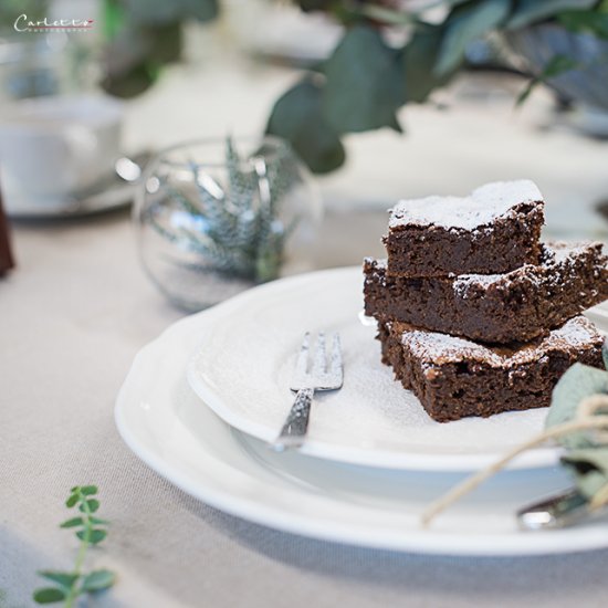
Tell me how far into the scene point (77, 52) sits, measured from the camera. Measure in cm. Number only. 102.0
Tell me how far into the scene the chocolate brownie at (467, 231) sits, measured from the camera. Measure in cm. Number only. 52.9
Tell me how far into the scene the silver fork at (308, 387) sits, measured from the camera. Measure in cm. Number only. 51.4
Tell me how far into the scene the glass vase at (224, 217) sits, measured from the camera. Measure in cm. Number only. 67.9
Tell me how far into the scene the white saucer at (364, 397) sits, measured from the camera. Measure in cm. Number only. 51.8
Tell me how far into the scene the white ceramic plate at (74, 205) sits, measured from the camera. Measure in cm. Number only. 83.0
